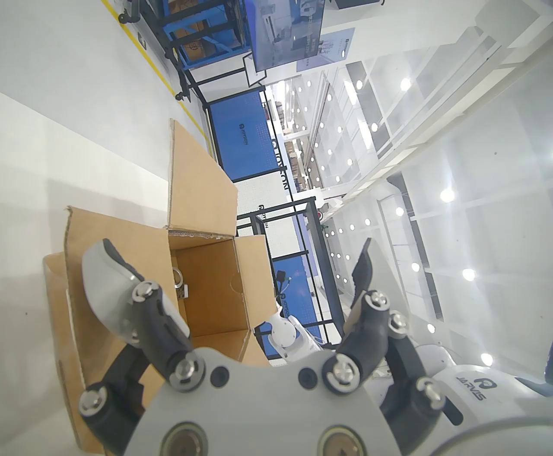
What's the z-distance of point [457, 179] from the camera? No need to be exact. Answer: around 366 cm
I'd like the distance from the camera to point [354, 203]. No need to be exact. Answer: around 587 cm
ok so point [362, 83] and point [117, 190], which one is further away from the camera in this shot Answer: point [362, 83]
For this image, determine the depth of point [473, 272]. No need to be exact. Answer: around 363 cm
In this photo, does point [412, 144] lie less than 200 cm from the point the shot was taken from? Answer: nope
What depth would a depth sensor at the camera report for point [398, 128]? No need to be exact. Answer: around 415 cm
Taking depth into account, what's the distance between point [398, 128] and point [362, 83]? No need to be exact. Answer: around 129 cm
